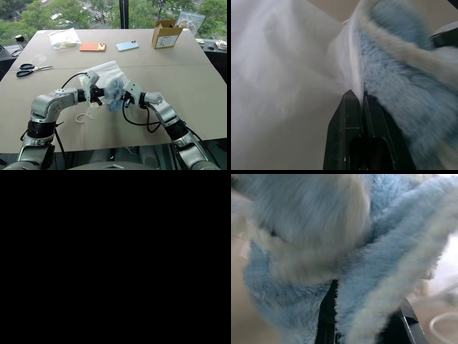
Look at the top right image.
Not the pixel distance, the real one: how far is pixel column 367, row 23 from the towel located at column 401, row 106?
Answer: 0.049 meters
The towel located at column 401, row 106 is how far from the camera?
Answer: 0.065 meters
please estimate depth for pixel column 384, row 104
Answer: 0.068 meters
